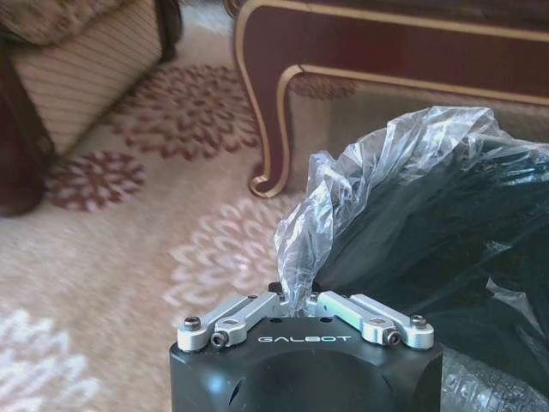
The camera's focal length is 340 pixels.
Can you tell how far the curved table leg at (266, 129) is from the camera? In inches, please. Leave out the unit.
26.0
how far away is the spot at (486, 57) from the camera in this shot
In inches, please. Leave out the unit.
20.0
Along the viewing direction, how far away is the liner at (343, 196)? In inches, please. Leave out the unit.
6.9
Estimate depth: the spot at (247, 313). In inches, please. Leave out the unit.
5.7
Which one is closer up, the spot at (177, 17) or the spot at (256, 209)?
spot at (256, 209)
